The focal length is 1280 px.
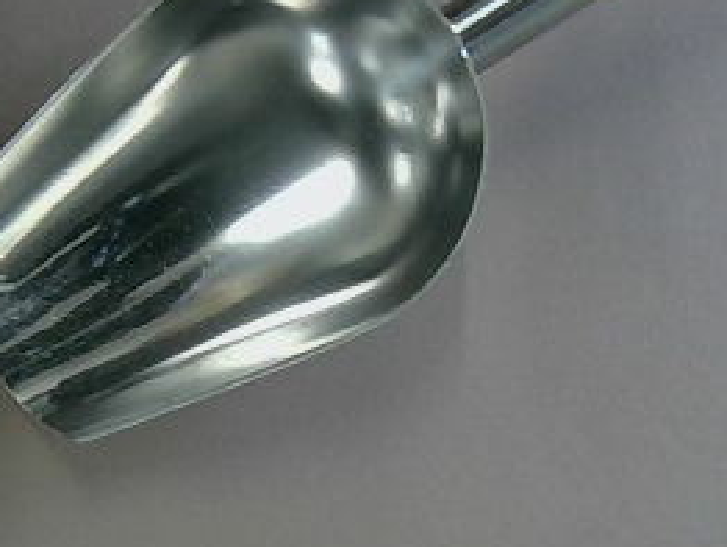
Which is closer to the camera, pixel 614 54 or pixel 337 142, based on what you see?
pixel 337 142

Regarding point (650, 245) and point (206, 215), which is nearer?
point (206, 215)

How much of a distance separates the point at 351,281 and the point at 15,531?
0.376 ft

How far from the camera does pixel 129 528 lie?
0.346m

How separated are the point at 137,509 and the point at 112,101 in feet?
0.359

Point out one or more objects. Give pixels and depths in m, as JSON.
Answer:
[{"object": "metal scoop", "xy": [231, 192], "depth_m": 0.331}]

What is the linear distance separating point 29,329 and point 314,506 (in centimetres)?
9.1

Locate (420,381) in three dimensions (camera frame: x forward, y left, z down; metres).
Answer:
(0.358, -0.016, 0.030)

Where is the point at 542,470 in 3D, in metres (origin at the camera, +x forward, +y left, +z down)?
(0.359, -0.050, 0.055)

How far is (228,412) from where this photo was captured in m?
0.352

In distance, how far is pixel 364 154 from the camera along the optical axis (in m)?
0.334

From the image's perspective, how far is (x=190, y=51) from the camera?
32.8 cm

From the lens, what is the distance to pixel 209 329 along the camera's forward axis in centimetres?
33.4

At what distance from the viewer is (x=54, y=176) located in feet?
1.089

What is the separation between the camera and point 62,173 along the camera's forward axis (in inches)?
13.05

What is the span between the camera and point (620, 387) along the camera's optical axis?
1.190 ft

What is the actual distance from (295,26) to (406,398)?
0.343 ft
